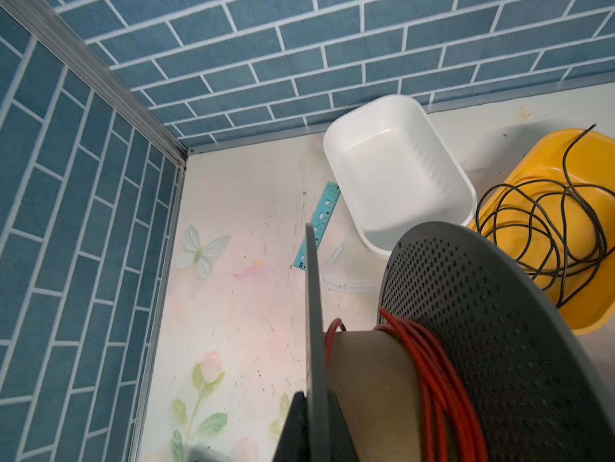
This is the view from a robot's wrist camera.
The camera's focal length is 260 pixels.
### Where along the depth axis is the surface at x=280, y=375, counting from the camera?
38.7 centimeters

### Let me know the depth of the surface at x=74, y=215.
41.2 centimeters

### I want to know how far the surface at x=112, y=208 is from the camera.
47.6 centimeters

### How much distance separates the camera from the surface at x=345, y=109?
53.9 centimeters

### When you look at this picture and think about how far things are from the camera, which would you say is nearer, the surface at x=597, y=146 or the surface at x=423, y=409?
the surface at x=423, y=409

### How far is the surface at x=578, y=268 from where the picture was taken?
34.1 centimeters

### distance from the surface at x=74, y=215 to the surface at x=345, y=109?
49.8 centimeters

